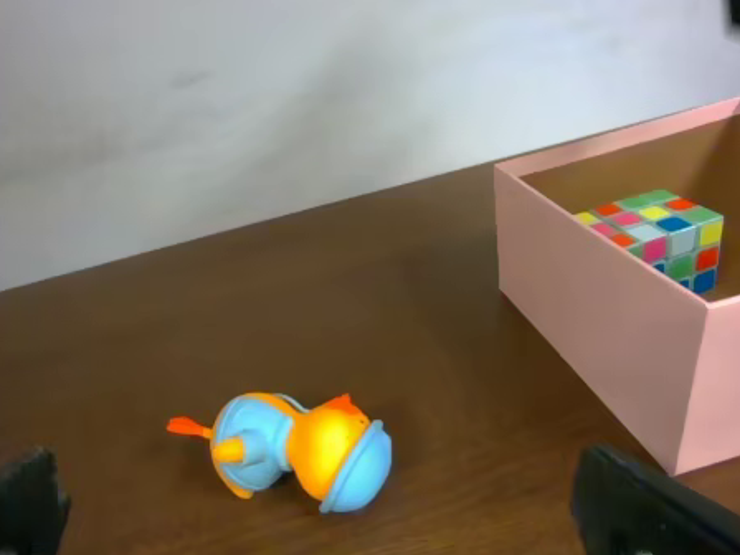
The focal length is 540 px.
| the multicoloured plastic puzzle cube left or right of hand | Right |
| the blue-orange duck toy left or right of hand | Left |
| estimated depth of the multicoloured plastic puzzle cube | 340 millimetres |
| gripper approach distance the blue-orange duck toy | 143 millimetres |
